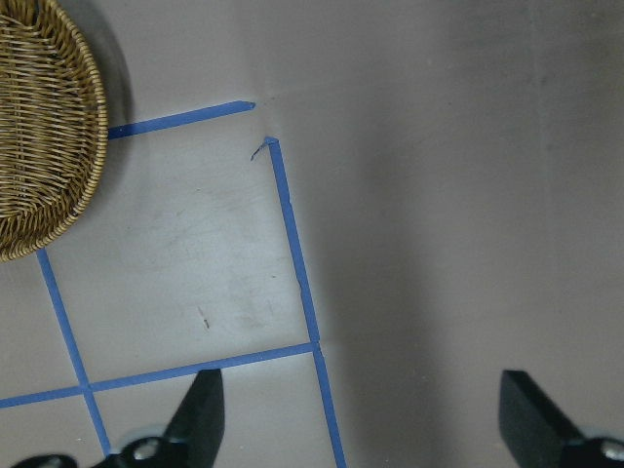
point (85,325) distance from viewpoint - 0.443 meters
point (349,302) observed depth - 0.437 meters
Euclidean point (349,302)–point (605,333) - 0.255 meters
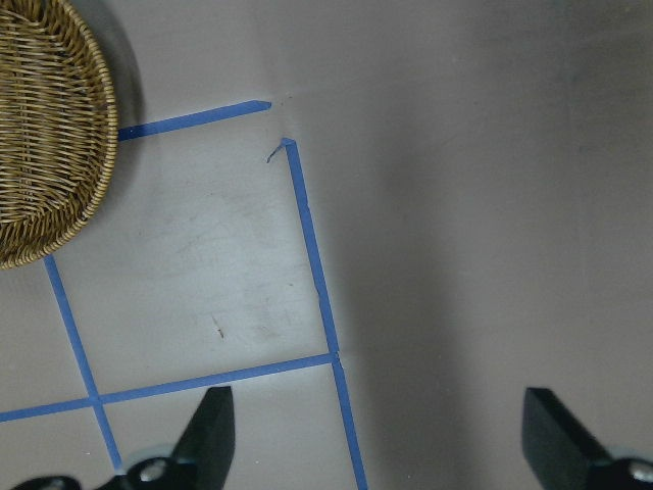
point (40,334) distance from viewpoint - 0.445 meters
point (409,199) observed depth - 0.412 meters
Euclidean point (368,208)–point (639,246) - 0.243 meters
